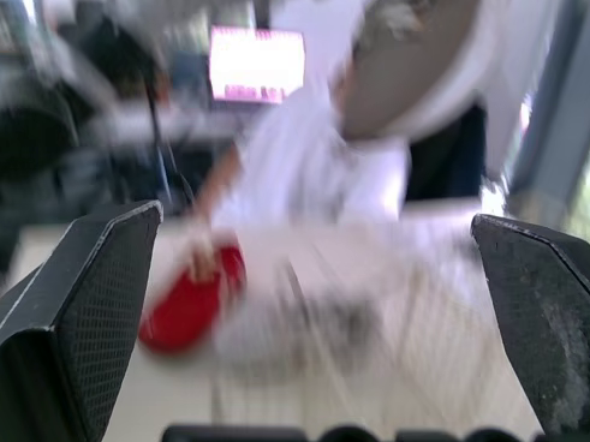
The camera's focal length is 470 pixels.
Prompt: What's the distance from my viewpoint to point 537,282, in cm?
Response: approx. 7.9cm

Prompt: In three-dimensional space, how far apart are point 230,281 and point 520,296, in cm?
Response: approx. 43.5cm

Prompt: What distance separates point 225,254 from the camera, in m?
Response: approx. 0.530m

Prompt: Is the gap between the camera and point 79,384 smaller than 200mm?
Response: yes

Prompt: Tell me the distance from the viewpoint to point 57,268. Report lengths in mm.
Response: approx. 67mm

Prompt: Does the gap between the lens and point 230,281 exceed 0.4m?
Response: yes

